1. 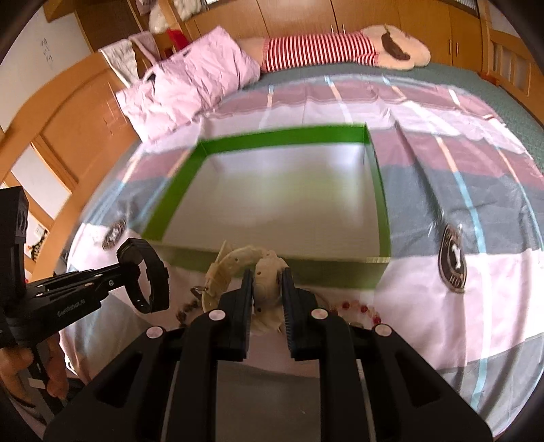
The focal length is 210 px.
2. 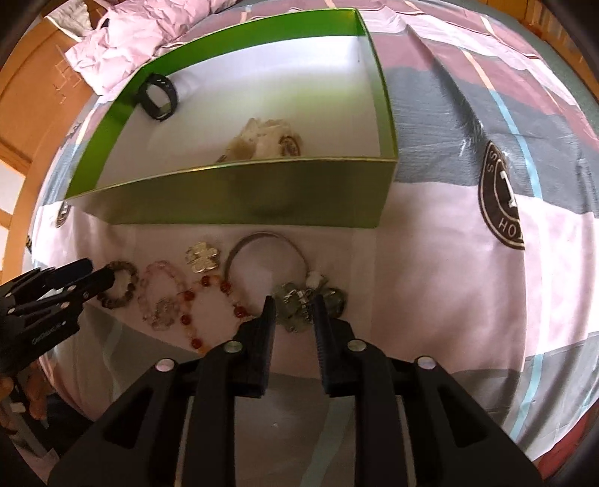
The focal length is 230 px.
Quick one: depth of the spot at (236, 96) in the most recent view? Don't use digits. twenty-one centimetres
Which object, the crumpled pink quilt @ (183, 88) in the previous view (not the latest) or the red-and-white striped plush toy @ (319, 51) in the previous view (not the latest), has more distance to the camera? the red-and-white striped plush toy
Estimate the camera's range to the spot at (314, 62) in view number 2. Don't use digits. twenty centimetres
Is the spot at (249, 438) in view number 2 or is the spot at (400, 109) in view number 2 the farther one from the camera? the spot at (400, 109) in view number 2
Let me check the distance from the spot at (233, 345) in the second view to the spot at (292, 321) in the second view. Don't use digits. six centimetres
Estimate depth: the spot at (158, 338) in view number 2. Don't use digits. fifteen centimetres
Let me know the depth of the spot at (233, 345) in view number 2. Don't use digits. eight centimetres
